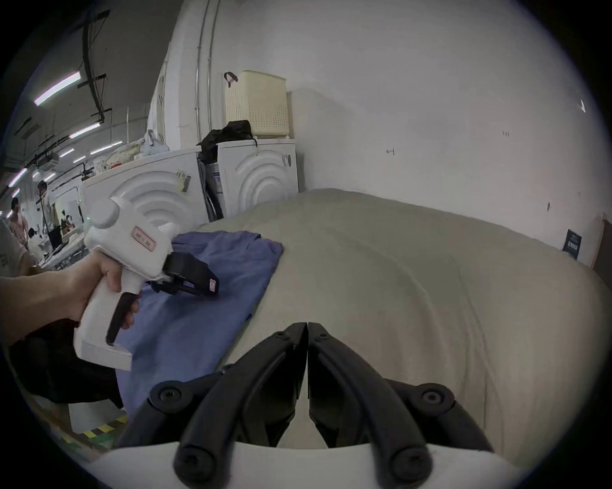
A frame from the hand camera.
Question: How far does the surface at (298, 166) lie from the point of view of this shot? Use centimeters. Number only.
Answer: 127.6

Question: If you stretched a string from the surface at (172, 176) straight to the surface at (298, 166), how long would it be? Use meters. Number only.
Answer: 0.910

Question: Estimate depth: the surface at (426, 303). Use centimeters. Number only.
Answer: 23.2

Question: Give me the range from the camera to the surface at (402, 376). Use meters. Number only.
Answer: 0.146

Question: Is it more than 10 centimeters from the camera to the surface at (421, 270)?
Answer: Yes

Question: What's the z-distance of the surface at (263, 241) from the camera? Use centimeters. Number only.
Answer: 44.5

